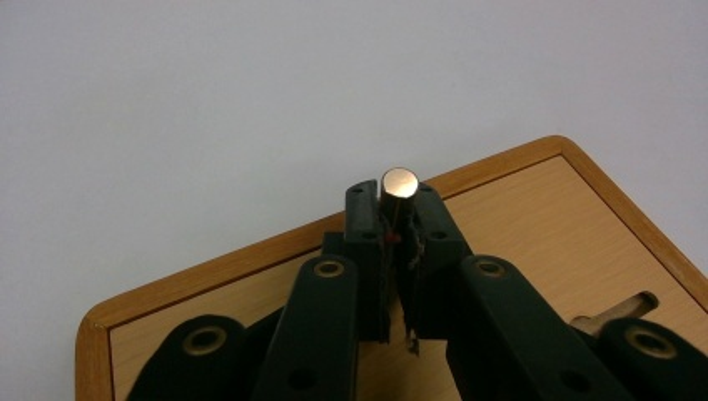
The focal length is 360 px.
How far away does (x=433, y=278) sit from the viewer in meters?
0.076

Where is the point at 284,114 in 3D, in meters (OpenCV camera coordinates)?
(-0.033, -0.041, 0.172)

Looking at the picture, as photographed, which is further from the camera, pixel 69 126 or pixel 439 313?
pixel 69 126

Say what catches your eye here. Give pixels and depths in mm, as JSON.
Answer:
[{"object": "small metal peg", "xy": [398, 186], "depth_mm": 81}]

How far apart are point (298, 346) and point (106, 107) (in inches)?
7.11

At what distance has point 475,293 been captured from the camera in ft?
0.207

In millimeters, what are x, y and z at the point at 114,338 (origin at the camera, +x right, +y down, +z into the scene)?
(-66, 38, 99)

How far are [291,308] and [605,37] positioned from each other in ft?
0.769

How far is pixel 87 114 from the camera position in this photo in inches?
6.84

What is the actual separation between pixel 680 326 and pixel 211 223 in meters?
0.154

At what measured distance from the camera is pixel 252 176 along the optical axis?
0.153 metres

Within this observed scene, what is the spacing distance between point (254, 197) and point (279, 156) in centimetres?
2.3

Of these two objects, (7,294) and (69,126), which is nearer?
(7,294)

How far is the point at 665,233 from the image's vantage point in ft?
0.452

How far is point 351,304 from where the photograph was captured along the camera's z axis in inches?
2.41

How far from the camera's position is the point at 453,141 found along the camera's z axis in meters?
0.162

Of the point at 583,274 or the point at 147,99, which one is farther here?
the point at 147,99

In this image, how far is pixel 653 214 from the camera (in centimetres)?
14.2
